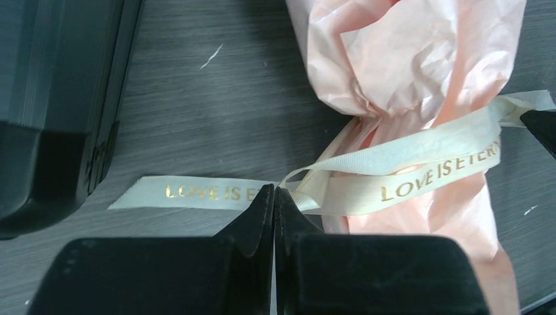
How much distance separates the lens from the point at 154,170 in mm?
214

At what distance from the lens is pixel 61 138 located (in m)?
0.109

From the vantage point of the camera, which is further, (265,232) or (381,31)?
(381,31)

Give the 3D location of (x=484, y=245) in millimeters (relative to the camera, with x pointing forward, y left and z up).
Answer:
(217, -159, -68)

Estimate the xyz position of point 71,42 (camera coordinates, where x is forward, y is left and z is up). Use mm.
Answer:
(104, 77, 43)

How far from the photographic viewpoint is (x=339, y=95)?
7.00 inches

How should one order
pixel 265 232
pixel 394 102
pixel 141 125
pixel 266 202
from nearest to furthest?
pixel 265 232
pixel 266 202
pixel 394 102
pixel 141 125

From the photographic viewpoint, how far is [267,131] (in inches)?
9.36

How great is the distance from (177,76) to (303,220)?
0.161 meters

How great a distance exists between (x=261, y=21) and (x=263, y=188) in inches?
5.72

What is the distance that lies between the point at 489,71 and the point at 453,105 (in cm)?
3.4

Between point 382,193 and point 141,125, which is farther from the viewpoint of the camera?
point 141,125

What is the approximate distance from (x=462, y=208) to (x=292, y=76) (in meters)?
0.165

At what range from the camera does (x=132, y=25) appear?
0.534ft

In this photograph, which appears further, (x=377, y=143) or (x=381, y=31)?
(x=377, y=143)

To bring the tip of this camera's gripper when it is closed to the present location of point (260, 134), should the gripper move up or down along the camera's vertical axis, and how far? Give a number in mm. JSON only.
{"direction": "up", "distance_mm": 38}

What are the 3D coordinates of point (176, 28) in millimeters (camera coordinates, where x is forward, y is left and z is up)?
(202, 73, 93)

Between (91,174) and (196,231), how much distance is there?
0.353ft

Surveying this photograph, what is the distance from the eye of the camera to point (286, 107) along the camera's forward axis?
0.786 ft

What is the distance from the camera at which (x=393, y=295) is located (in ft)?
0.097

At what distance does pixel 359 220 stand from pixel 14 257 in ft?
0.775

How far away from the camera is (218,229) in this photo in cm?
23.8

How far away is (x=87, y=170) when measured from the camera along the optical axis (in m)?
0.132

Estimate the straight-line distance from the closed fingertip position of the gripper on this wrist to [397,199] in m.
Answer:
0.079

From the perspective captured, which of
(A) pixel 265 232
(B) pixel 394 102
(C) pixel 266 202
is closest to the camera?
(A) pixel 265 232

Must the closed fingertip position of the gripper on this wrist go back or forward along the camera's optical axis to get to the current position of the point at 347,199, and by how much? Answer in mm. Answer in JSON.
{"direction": "forward", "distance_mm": 23}

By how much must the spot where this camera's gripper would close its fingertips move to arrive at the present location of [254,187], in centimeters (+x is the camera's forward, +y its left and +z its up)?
(9.1, 1.7, -0.6)
